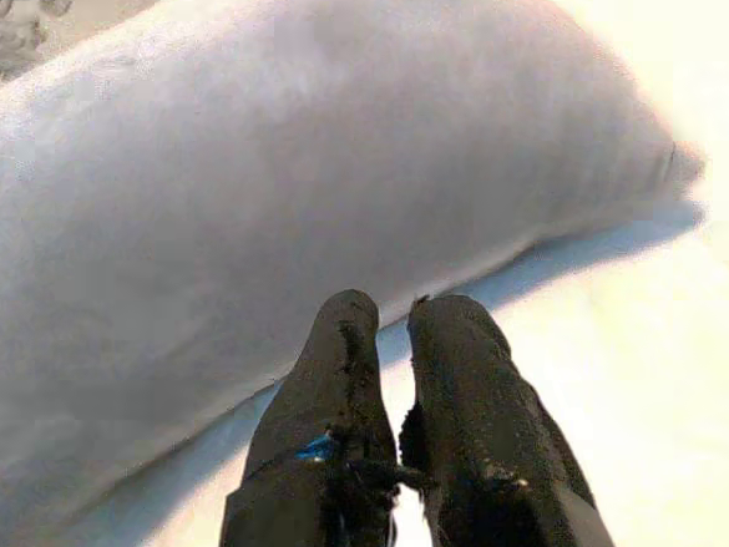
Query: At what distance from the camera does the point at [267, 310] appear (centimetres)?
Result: 20.8
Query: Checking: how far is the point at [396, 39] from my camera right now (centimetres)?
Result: 19.4
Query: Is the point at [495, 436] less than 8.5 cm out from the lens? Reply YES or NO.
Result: YES
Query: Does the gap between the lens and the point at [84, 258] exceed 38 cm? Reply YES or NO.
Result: NO
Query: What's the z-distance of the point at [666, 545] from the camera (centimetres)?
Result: 16.2
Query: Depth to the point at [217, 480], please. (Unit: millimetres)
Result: 253
